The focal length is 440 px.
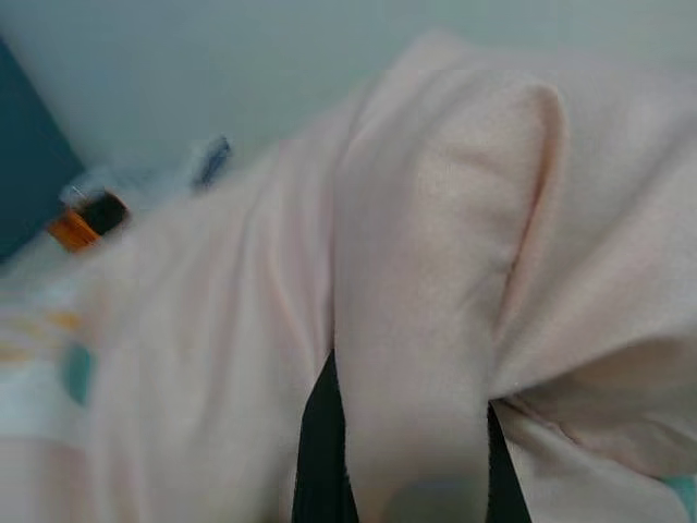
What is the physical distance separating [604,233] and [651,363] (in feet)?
0.07

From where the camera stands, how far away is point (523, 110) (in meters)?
0.07

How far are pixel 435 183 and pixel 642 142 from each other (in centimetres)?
4.1

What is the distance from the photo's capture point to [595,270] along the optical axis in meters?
0.07

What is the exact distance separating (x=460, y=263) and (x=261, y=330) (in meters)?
0.06

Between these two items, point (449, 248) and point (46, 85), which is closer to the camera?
point (449, 248)

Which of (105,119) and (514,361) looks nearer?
(514,361)

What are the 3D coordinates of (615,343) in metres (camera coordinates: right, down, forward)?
(0.041, 0.013, 0.068)

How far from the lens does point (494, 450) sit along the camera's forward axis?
6.0 cm

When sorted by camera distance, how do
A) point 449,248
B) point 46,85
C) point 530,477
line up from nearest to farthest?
point 449,248, point 530,477, point 46,85

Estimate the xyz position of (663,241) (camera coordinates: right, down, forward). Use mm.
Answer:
(49, -2, 69)

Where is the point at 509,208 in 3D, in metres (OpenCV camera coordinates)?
(0.023, -0.007, 0.065)

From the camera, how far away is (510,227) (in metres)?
0.07

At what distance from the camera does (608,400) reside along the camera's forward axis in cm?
8.1

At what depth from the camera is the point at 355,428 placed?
0.06 meters

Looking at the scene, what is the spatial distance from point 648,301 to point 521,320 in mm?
19

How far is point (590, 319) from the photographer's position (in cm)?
7.0

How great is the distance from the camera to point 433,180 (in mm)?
63

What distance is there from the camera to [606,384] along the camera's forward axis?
78 millimetres

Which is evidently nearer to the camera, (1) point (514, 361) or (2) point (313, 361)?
(1) point (514, 361)

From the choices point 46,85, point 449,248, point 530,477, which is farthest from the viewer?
point 46,85
